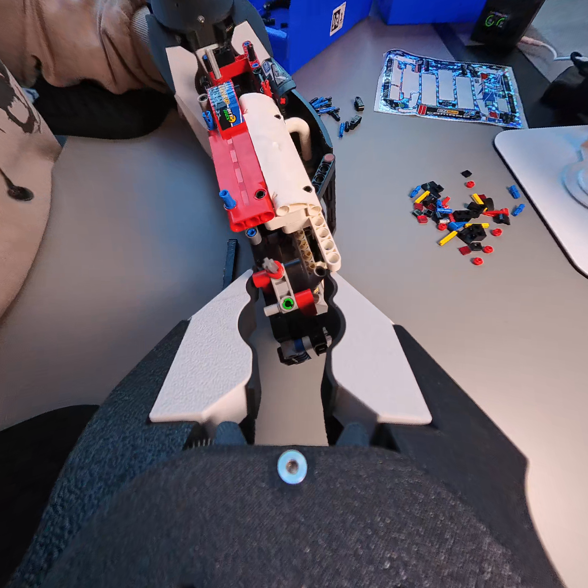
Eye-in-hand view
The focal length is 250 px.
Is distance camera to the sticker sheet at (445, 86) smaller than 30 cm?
No.
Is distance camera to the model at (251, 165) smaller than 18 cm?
Yes.
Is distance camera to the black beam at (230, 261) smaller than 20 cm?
No.
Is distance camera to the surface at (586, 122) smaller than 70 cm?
Yes.
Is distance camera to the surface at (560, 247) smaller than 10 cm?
No.
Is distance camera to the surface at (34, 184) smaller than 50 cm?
Yes.
